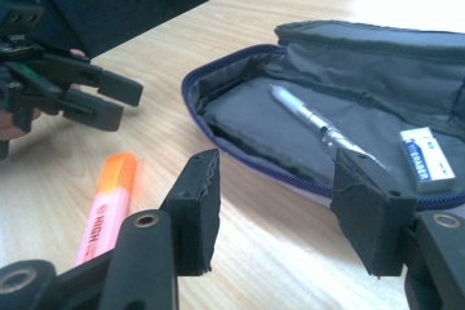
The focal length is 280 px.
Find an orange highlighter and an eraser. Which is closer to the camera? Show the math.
Orange highlighter: at (114, 187), depth ~ 20.5 cm
Eraser: at (434, 173), depth ~ 15.4 cm
Compare the depths: 15.4 < 20.5
Closer: eraser
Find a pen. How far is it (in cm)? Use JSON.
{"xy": [333, 138], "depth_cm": 19.5}
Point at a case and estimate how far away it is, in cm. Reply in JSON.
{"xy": [390, 80], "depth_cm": 21.7}
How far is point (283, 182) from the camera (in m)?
0.154
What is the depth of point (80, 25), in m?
0.965
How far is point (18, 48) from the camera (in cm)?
22.8
